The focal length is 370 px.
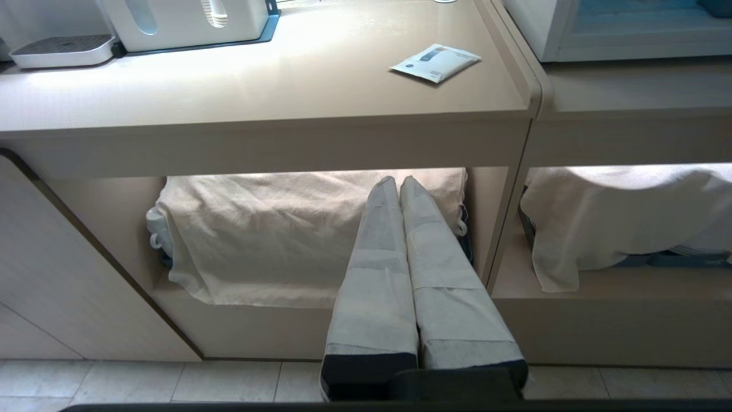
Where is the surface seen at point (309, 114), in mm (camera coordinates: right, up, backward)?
(-81, 136, -527)

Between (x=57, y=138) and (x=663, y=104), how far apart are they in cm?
87.3

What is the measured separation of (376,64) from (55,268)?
837 millimetres

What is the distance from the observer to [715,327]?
35.13 inches

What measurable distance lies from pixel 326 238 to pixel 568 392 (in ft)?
2.769

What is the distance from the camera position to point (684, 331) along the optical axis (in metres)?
0.909

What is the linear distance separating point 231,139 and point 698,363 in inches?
53.31

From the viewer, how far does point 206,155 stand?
0.577 m

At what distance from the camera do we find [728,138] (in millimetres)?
508

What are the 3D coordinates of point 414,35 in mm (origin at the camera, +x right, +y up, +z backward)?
(93, 332, -701)

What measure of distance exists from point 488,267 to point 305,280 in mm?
426

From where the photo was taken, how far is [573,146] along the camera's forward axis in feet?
1.756

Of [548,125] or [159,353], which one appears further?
[159,353]

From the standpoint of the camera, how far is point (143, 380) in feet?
3.891

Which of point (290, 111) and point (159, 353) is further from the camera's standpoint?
point (159, 353)

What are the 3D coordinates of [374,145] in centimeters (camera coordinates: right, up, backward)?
(1.3, 9.7, -54.9)

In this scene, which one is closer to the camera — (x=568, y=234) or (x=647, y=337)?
(x=568, y=234)

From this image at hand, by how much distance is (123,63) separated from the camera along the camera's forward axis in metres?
0.721

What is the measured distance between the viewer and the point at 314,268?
0.894 metres

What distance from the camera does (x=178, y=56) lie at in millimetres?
723

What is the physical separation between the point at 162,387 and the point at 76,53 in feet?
3.228

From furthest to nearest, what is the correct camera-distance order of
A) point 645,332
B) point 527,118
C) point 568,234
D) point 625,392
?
point 625,392 → point 645,332 → point 568,234 → point 527,118

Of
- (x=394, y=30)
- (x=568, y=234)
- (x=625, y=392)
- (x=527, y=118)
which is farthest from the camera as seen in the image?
(x=625, y=392)
